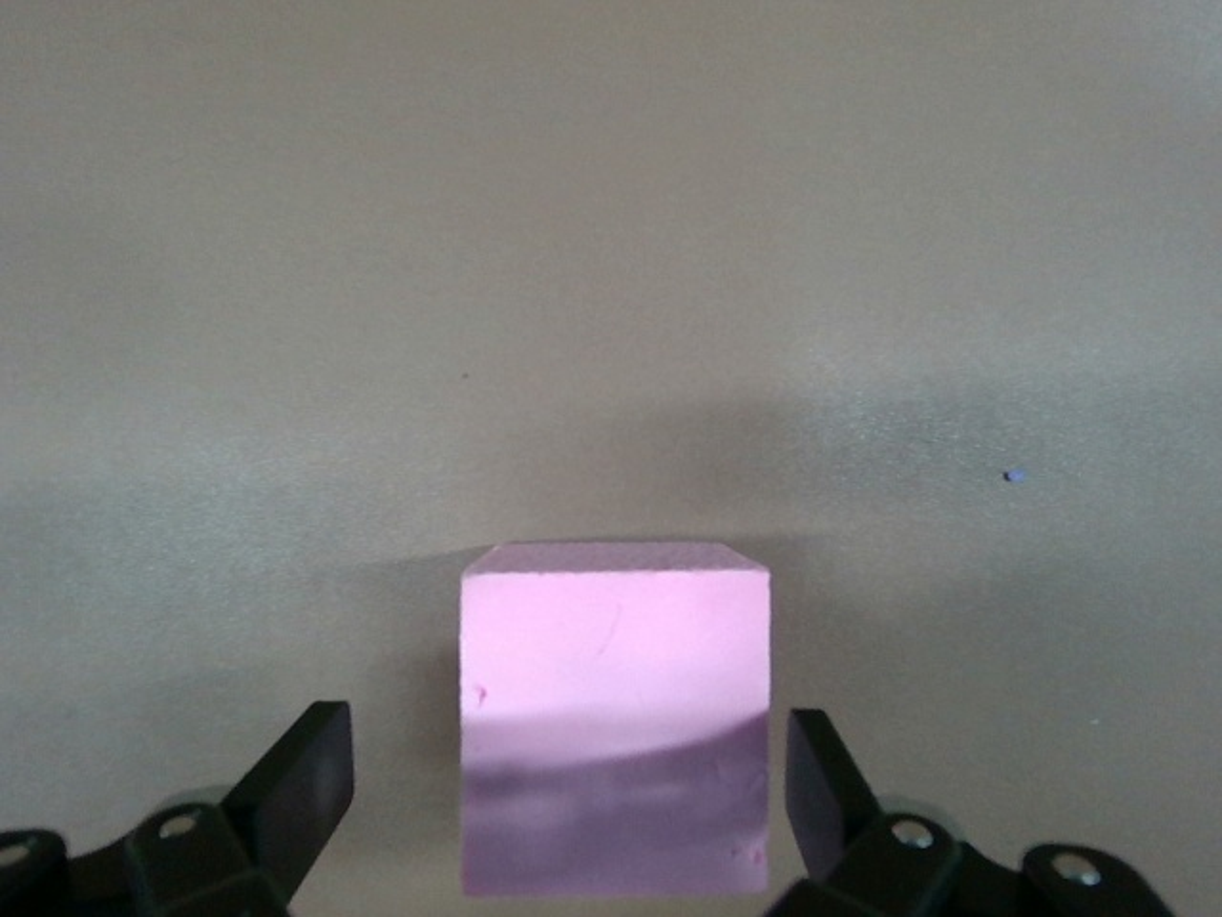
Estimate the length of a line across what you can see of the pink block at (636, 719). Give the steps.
Real size ≈ 6.0 cm
Endpoints: (461, 719), (768, 719)
Apparent size = 768 − 461 = 307 px
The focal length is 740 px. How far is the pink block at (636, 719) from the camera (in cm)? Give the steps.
Depth = focal length × real size / apparent size = 740 × 6.0 / 307 = 14.5 cm
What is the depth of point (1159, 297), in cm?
21.1
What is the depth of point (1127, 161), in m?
0.211
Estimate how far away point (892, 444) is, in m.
0.207
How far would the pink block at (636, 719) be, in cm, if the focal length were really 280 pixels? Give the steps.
Depth = focal length × real size / apparent size = 280 × 6.0 / 307 = 5.5 cm
